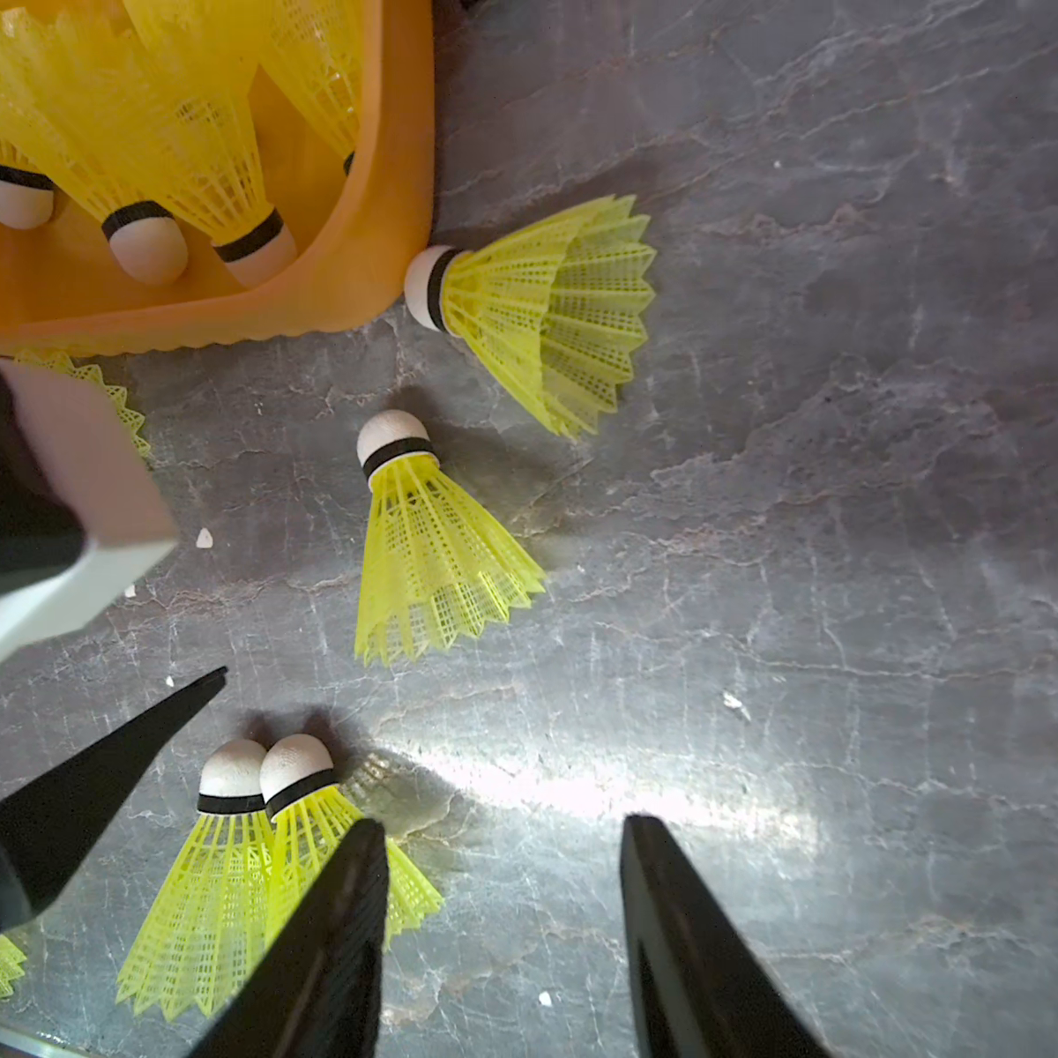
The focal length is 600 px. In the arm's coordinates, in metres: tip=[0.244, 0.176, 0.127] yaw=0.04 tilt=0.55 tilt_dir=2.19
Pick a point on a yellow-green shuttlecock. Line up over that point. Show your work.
Yellow-green shuttlecock: at (197, 949)
Spot straight below the gripper: (614, 671)
Gap right in the image ≈ -0.136 m
Gap up in the image ≈ -0.091 m
Image right, in the arm's axes = (cos(yaw), sin(yaw)) = (cos(0.04), sin(0.04)) = (0.999, 0.040)
Image up, in the arm's axes = (-sin(yaw), cos(yaw)) = (-0.040, 0.999)
Move = gap right × image right + gap up × image up = -0.136 × (0.999, 0.040) + (-0.091) × (-0.040, 0.999) = (-0.132, -0.096) m
Goal = tip + move = (0.244, 0.176) + (-0.132, -0.096) = (0.112, 0.080) m
Distance to move = √((-0.132)² + (-0.096)²) = 0.163 m
Already lined up (within 0.02 m)? 0.163 ≥ 0.02, so no
